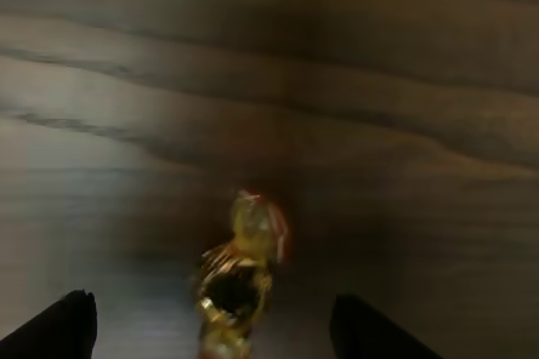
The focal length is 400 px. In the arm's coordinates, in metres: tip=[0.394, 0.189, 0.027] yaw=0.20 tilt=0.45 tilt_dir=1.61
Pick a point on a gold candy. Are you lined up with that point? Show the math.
Gold candy: at (239, 277)
Spot straight below the gripper: (222, 237)
Error right in the image ≈ 0.006 m
Error up in the image ≈ -0.010 m
Image right, in the arm's axes = (cos(yaw), sin(yaw)) = (cos(0.20), sin(0.20)) = (0.980, 0.199)
Image up, in the arm's axes = (-sin(yaw), cos(yaw)) = (-0.199, 0.980)
Move = error right × image right + error up × image up = 0.006 × (0.980, 0.199) + (-0.010) × (-0.199, 0.980) = (0.008, -0.009) m
Goal = tip + move = (0.394, 0.189) + (0.008, -0.009) = (0.402, 0.180) m
Distance to move = √(0.008² + (-0.009)²) = 0.012 m
Lined up (within 0.02 m)? 0.012 < 0.02, so yes
